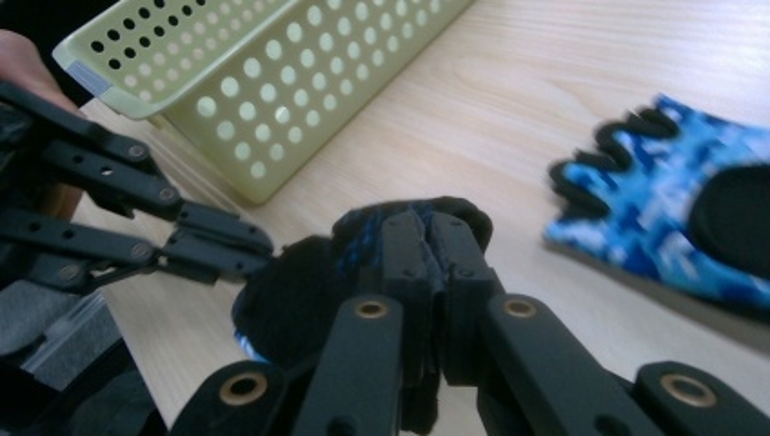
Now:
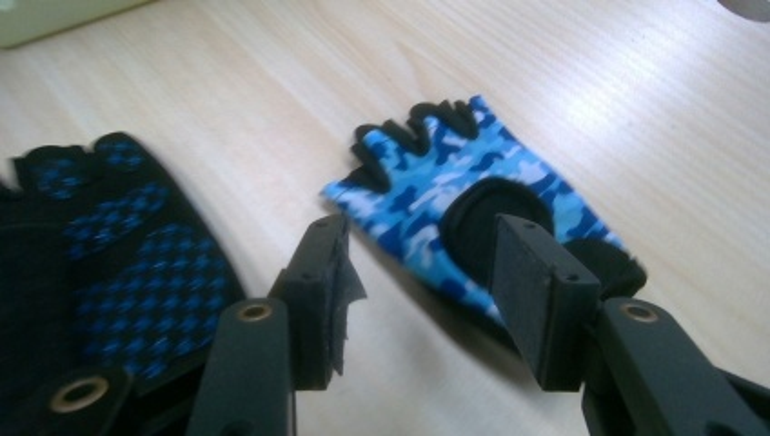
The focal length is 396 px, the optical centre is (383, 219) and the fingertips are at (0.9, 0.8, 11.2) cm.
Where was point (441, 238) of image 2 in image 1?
[695, 244]
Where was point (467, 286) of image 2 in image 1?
[756, 285]
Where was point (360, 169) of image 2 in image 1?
[569, 204]
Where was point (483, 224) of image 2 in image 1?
[738, 216]
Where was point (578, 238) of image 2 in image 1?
out of view
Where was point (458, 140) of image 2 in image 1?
[659, 144]
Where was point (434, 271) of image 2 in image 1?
[706, 280]
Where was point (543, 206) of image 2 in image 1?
out of view
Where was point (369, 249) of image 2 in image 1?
[617, 279]
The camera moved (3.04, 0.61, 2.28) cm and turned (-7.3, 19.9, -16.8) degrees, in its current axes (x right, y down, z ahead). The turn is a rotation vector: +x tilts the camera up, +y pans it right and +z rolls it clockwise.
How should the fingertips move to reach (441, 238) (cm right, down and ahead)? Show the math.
Same point in image 1: (695, 244)
Lens distortion: small
Corrected for the turn = (695, 244) rotated by (7.3, -19.9, 16.8) degrees = (504, 249)
Parallax in x = 504 - 441 = 63 px
Pixels from centre = 504 - 383 = 121 px
Depth = (focal length × move right - pixels from centre × move ahead) / parallax = (396 × 3.04 - 121 × 2.28) / 63 = (1203.84 - 275.88) / 63 = 927.96 / 63 = 14.7 cm
Right of the camera = (x - centre x) × depth / focal length = (441 - 383) × 14.7 / 396 = 2.2 cm
Down from the camera = (y - centre y) × depth / focal length = (238 - 219) × 14.7 / 396 = 0.7 cm
Offset = (right, down, depth) - fingertips = (2.2, 0.7, 14.7) - (0.9, 0.8, 11.2) = (1.3, -0.1, 3.5) cm
Is that point where the fingertips would close? no
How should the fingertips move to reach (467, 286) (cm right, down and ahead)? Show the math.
Same point in image 1: (756, 285)
Lens distortion: small
Corrected for the turn = (756, 285) rotated by (7.3, -19.9, 16.8) degrees = (532, 291)
Parallax in x = 532 - 467 = 65 px
Pixels from centre = 532 - 383 = 149 px
Depth = (focal length × move right - pixels from centre × move ahead) / parallax = (396 × 3.04 - 149 × 2.28) / 65 = (1203.84 - 339.72) / 65 = 864.12 / 65 = 13.3 cm
Right of the camera = (x - centre x) × depth / focal length = (467 - 383) × 13.3 / 396 = 2.8 cm
Down from the camera = (y - centre y) × depth / focal length = (286 - 219) × 13.3 / 396 = 2.3 cm
Offset = (right, down, depth) - fingertips = (2.8, 2.3, 13.3) - (0.9, 0.8, 11.2) = (1.9, 1.5, 2.1) cm
Is that point where the fingertips would close? no
